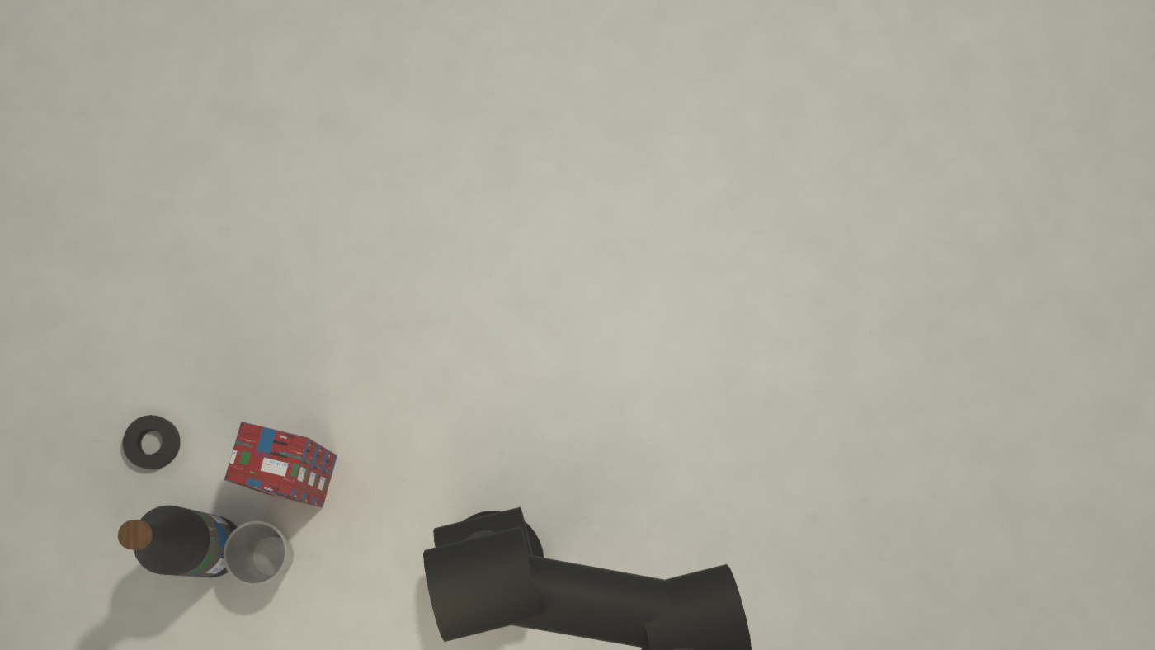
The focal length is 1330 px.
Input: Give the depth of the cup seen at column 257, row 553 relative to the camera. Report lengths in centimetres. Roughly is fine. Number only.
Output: 164
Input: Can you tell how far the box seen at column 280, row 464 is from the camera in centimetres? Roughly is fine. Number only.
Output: 148
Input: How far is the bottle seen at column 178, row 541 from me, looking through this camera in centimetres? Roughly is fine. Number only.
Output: 143
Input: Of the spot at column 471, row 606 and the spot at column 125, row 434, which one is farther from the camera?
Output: spot at column 125, row 434
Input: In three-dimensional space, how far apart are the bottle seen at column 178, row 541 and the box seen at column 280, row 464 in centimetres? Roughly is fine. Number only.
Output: 14
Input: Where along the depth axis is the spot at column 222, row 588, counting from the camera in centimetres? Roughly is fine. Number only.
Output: 164
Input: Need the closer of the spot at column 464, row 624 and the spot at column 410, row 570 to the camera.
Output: spot at column 464, row 624
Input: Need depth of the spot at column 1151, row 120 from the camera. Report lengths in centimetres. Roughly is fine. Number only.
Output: 176
